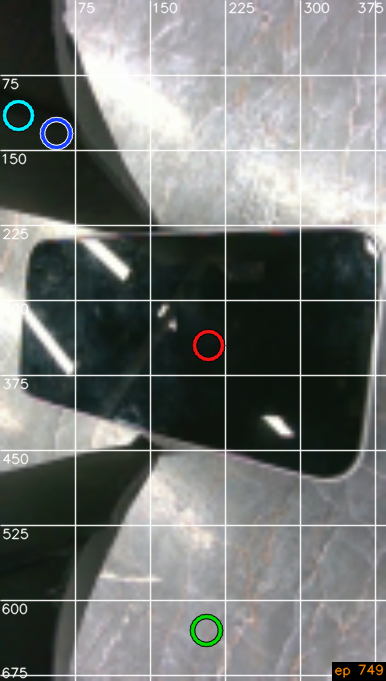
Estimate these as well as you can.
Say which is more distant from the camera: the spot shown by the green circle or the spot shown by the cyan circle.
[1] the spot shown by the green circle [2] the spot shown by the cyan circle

[1]

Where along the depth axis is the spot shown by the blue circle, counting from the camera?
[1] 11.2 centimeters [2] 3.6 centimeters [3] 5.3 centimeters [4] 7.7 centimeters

[4]

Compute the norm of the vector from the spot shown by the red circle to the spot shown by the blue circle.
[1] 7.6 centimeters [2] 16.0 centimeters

[1]

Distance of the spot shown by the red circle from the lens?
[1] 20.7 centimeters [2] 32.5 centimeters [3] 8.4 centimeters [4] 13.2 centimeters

[4]

